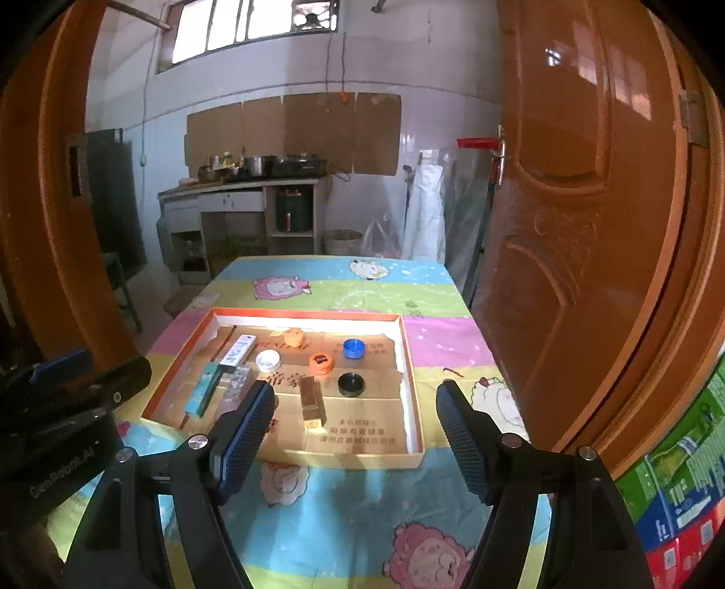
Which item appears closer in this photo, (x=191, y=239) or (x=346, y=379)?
(x=346, y=379)

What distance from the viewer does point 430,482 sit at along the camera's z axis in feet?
0.701

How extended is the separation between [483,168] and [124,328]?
1.628 m

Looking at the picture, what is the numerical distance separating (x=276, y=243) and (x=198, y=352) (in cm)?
157.6

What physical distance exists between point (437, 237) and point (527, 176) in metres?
0.752

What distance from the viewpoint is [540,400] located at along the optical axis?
57.2 cm

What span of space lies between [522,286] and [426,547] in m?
0.779

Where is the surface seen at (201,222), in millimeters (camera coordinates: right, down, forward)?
(-1100, -512, 1659)

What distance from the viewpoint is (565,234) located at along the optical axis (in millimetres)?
530

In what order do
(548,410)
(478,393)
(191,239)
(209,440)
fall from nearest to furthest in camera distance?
1. (209,440)
2. (478,393)
3. (548,410)
4. (191,239)

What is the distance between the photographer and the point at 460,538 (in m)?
0.160

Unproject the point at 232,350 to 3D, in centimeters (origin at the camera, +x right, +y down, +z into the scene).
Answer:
(-17.2, 7.3, 34.0)

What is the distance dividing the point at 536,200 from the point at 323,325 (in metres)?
0.698

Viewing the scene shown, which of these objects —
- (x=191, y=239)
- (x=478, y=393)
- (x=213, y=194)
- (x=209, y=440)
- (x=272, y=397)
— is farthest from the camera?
(x=191, y=239)

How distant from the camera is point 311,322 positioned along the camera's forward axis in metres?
0.412

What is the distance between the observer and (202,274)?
1872mm

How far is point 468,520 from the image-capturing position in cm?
17.5

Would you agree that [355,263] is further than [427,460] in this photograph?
Yes

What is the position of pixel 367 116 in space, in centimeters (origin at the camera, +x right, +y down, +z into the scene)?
(4.1, -132.8, 178.1)

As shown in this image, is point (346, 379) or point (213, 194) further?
point (213, 194)

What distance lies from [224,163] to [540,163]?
2111 millimetres

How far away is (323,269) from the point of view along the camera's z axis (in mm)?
620

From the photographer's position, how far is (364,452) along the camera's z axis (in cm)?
24.4
